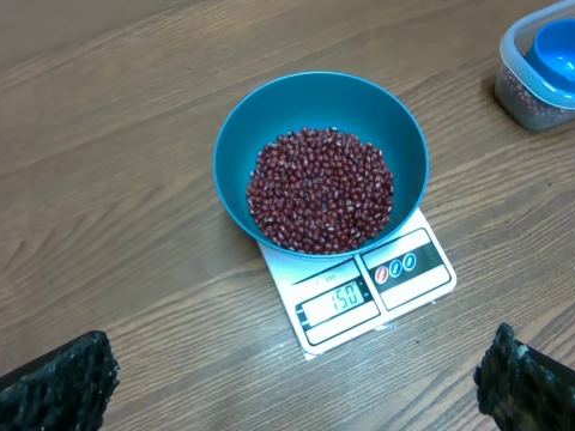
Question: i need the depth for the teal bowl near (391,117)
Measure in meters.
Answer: approx. 0.330 m

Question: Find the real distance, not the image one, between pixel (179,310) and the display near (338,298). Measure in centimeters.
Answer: approx. 14.7 cm

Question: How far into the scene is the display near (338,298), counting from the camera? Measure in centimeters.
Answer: approx. 34.2 cm

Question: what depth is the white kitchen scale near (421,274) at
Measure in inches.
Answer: approx. 13.6 in

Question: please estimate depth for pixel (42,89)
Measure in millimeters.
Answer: approx. 482 mm

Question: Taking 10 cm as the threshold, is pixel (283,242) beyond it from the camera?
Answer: yes

